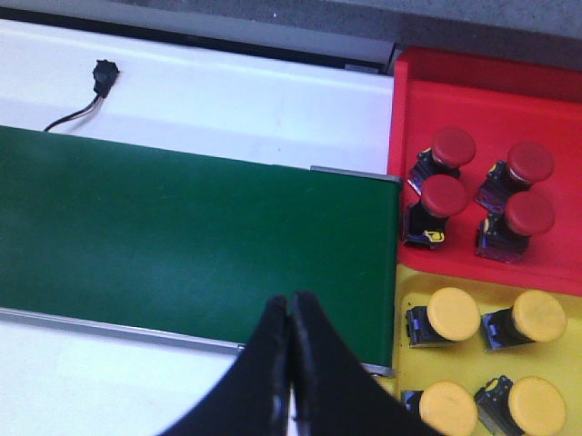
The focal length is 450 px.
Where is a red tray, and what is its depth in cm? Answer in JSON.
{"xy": [507, 104], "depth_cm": 49.8}
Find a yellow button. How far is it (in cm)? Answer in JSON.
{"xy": [536, 403], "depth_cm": 30.6}
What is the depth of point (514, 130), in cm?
48.3
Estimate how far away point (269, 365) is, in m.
0.079
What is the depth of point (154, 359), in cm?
37.8
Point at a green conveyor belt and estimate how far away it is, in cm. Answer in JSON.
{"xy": [122, 233], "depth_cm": 34.8}
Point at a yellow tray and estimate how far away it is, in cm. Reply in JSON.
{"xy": [466, 363], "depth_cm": 38.0}
